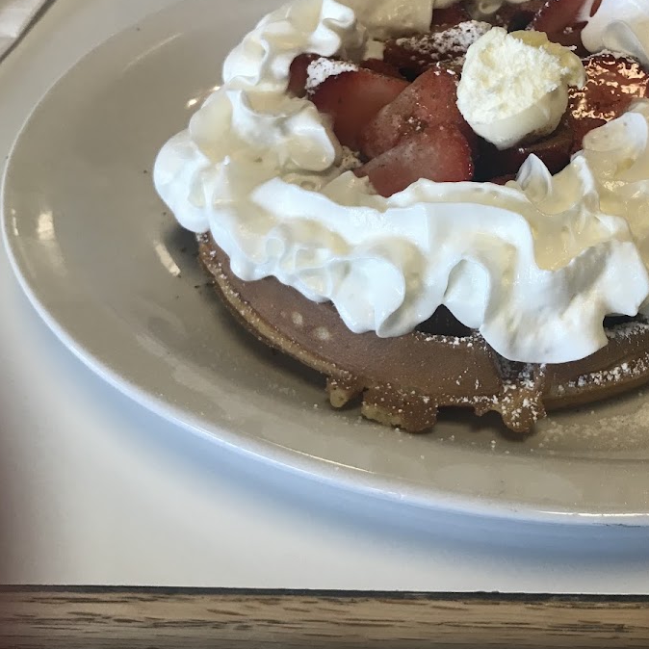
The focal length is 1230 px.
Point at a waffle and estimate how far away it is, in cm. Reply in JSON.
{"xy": [466, 354], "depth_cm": 36.5}
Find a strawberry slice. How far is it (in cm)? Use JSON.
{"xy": [421, 161], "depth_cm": 37.2}
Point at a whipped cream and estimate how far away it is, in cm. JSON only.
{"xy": [519, 224], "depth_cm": 34.9}
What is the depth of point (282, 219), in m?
0.367
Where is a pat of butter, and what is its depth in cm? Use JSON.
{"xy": [515, 85], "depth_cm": 36.9}
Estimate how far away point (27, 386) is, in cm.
37.3
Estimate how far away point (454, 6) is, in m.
0.441
